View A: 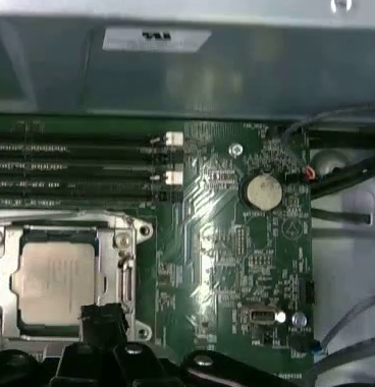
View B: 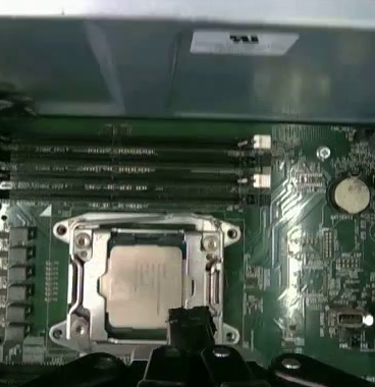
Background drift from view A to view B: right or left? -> Right.
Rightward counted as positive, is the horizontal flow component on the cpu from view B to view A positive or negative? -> Negative.
